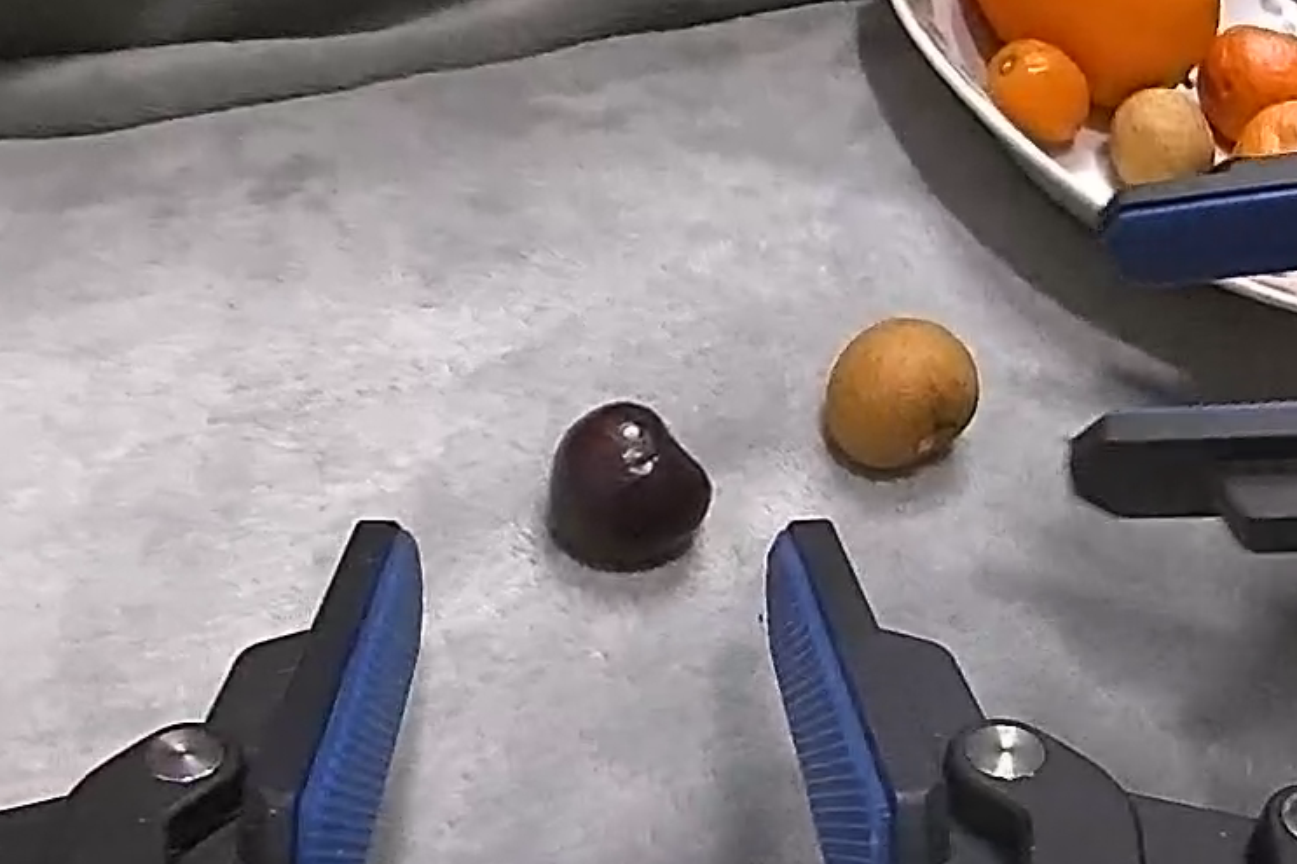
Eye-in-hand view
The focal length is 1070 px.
To fit around the small dark purple fruit, the fingers should spread 0.9 inches.
In this image, the depth of the small dark purple fruit is roughly 6.0 inches.
